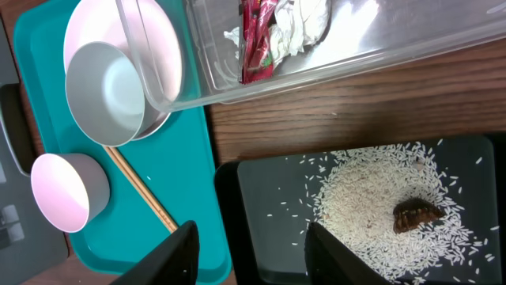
**Would cropping away the right half of this picture keep the part of the teal tray @ (169, 157) in view?**
yes

**Which border of the frame, right or left, lies nearest the rice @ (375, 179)?**
right

